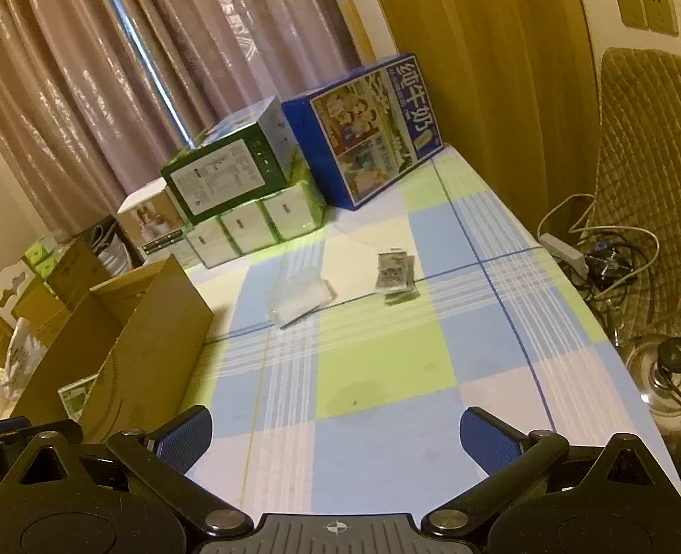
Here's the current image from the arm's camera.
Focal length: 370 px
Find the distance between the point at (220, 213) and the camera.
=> The depth is 67.0 cm.
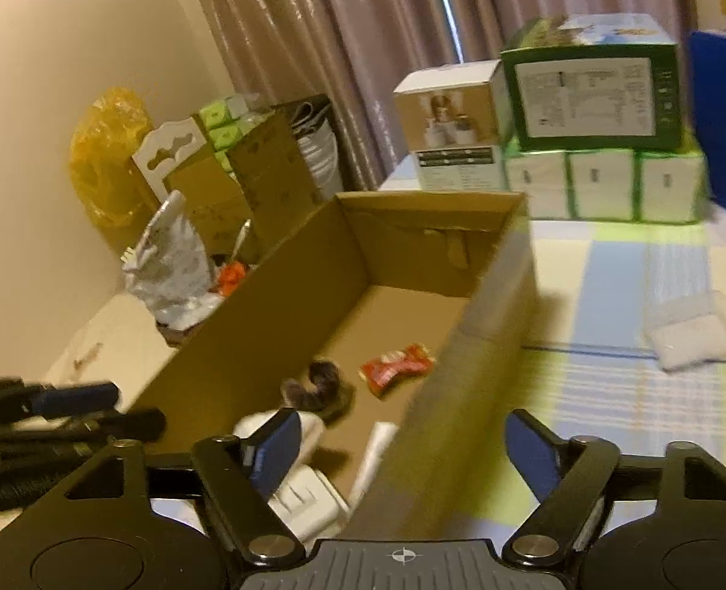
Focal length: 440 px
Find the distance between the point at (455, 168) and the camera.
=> The depth is 59.8 cm.
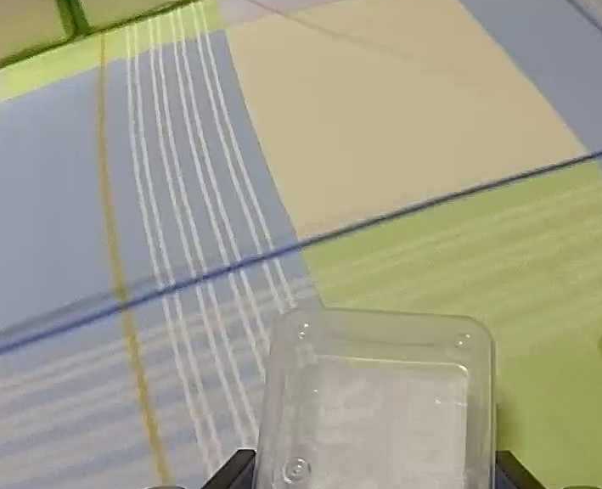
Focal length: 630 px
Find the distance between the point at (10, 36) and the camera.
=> The depth is 36.4 cm.
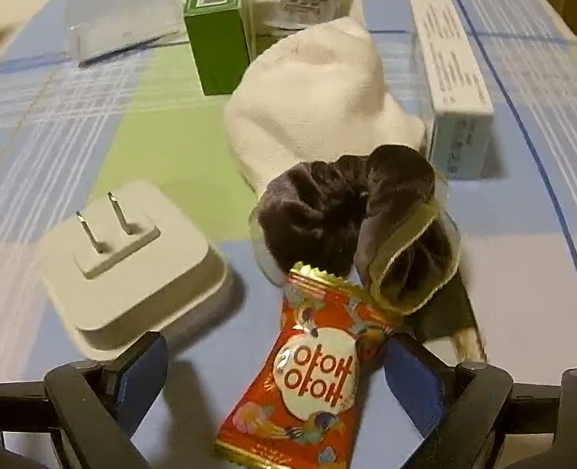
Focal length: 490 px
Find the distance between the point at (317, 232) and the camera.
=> The depth is 16.4 cm.
